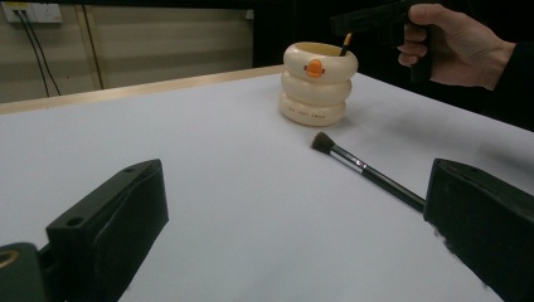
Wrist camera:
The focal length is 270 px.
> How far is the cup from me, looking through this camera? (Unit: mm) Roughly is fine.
Its depth is about 340 mm.
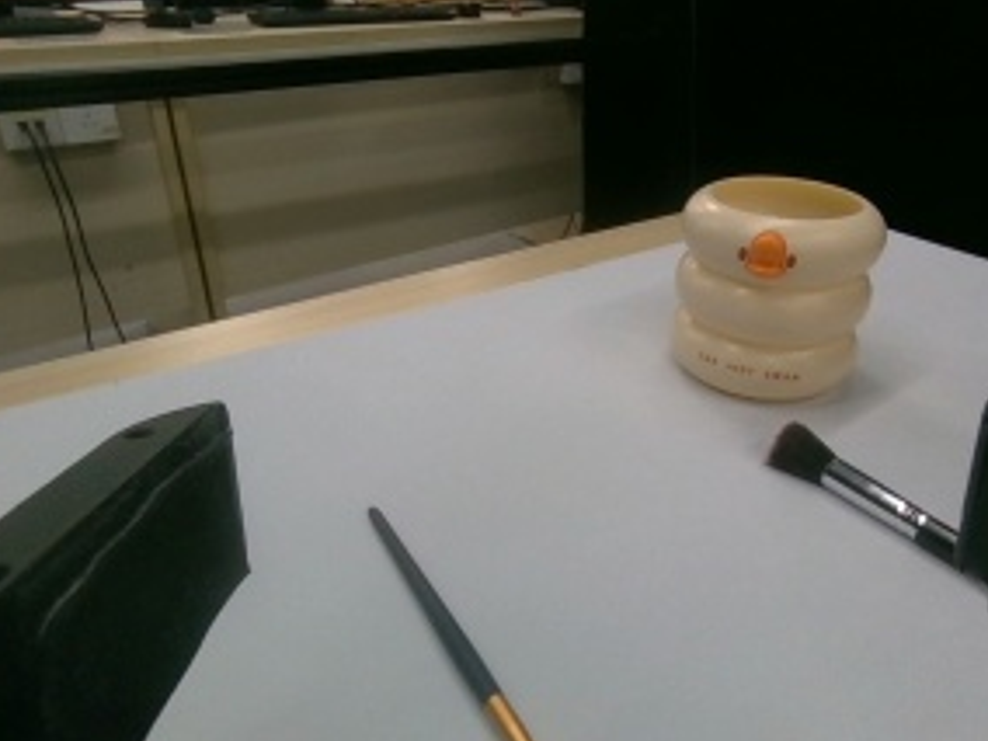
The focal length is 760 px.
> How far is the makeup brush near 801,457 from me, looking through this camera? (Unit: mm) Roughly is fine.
Its depth is about 340 mm.
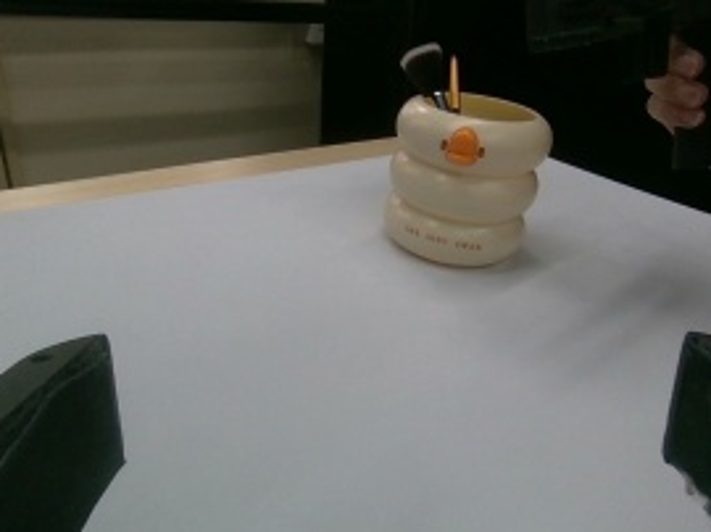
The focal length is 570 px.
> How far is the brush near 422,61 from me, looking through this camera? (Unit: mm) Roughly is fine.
Its depth is about 379 mm.
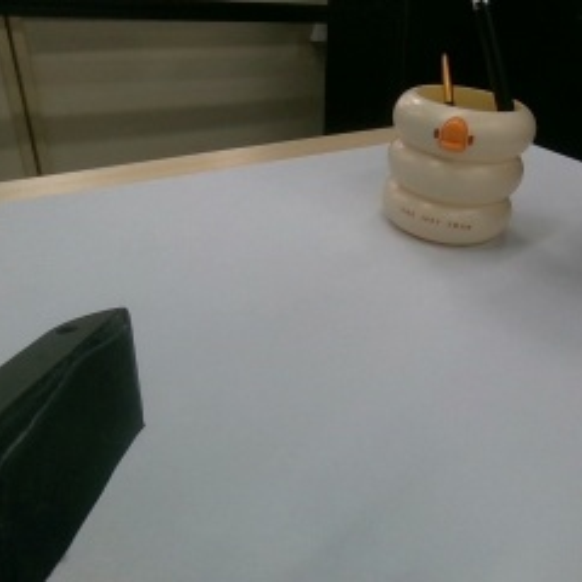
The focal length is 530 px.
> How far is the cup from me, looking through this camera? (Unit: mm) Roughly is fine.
Its depth is about 345 mm.
